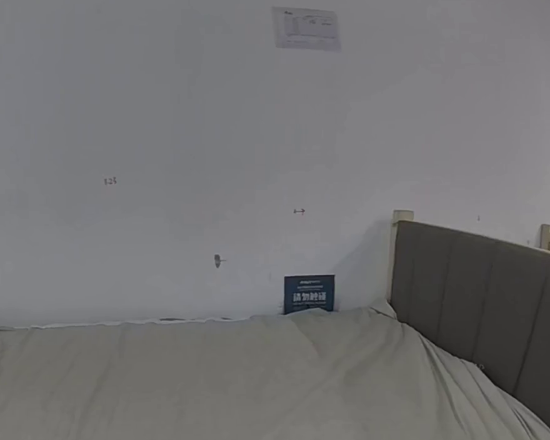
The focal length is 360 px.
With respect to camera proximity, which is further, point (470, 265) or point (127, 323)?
point (127, 323)

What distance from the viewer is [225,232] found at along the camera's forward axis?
113.3cm

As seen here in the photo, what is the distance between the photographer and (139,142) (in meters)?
1.069

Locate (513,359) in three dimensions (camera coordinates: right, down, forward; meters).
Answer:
(0.461, 0.223, 0.544)

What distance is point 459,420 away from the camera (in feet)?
1.609

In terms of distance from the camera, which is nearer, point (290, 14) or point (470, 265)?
point (470, 265)

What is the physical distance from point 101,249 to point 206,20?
84.4 cm

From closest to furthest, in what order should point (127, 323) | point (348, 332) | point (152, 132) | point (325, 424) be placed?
1. point (325, 424)
2. point (348, 332)
3. point (127, 323)
4. point (152, 132)

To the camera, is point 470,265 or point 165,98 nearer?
point 470,265

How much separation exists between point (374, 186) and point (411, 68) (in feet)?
1.565

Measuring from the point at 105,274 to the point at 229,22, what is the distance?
94.3 cm

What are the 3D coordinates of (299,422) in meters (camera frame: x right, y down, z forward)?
(0.050, 0.325, 0.517)

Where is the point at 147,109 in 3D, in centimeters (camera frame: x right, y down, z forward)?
(-38.8, -36.8, 106.7)

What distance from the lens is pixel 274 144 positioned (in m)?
1.144

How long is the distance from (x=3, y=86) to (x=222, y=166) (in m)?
0.841

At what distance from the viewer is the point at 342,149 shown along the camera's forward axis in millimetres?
1182

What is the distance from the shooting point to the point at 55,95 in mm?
1007

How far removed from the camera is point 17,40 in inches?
37.87

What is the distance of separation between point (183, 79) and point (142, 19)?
26.8cm

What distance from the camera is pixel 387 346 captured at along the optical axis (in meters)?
0.804

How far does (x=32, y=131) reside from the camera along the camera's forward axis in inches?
39.32

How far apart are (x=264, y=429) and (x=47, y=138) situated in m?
1.093

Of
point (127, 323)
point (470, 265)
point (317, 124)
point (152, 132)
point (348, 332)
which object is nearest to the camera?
point (470, 265)
